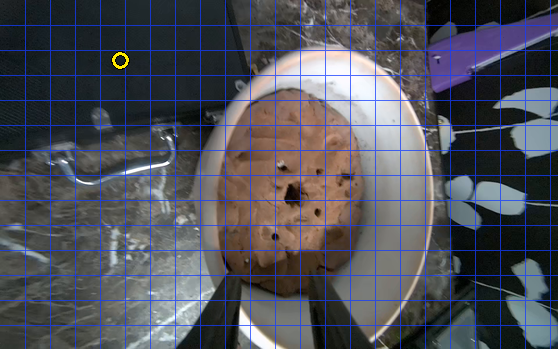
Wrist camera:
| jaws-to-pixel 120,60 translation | left: 5.4 inches; up: 3.6 inches; forward: 5.4 inches |
